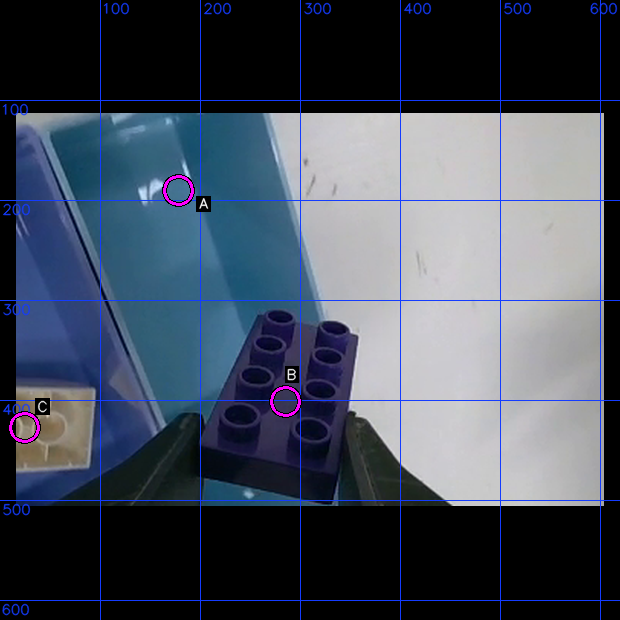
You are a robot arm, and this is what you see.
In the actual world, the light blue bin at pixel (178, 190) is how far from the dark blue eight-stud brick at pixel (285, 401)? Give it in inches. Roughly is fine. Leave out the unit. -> 6
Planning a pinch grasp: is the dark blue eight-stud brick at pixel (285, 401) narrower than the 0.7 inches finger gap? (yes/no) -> No.
